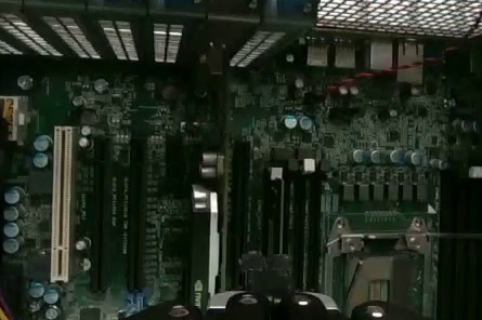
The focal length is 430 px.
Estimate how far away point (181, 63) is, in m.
0.246
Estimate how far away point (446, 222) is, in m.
0.292
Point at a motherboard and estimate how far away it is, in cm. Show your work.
Pixel: (287, 173)
Edge pixels: (4, 210), (449, 169)
Size in the image = √((449 − 4)² + (210 − 169)²) = 447 px
True size ≈ 28.0 cm
Distance = focal length × true size / size in the image = 430 × 28.0 / 447 = 26.9 cm
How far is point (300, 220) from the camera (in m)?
0.271
